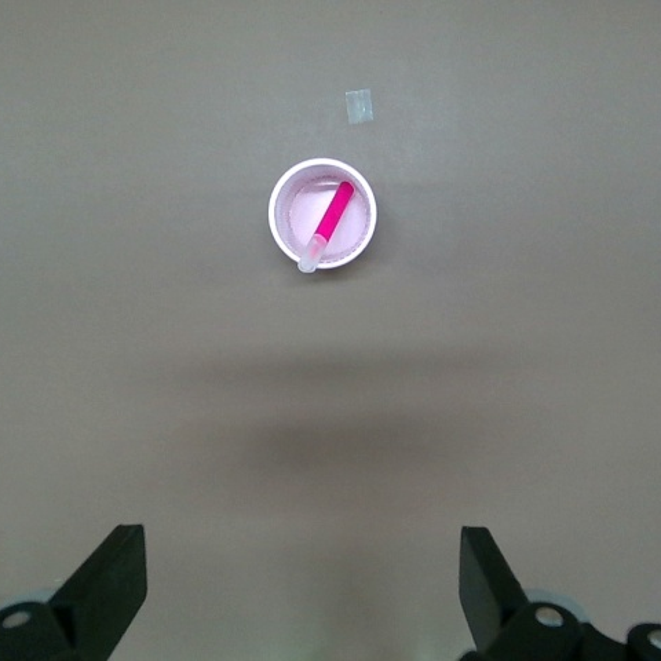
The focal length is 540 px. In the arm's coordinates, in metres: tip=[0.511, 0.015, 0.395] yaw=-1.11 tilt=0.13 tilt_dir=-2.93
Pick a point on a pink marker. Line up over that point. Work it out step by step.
Pink marker: pixel (309, 262)
Where the gripper would land: (341, 314)
Gap right in the image ≈ -0.023 m
Gap up in the image ≈ 0.061 m
Image right, in the arm's axes = (cos(yaw), sin(yaw)) = (cos(-1.11), sin(-1.11)) = (0.445, -0.896)
Image up, in the arm's axes = (-sin(yaw), cos(yaw)) = (0.896, 0.445)
Move = gap right × image right + gap up × image up = -0.023 × (0.445, -0.896) + 0.061 × (0.896, 0.445) = (0.044, 0.048) m
New position = tip + move = (0.511, 0.015) + (0.044, 0.048) = (0.555, 0.063) m
Length of the move = √(0.044² + 0.048²) = 0.065 m
Lined up already (within 0.02 m)? 0.065 ≥ 0.02, so no
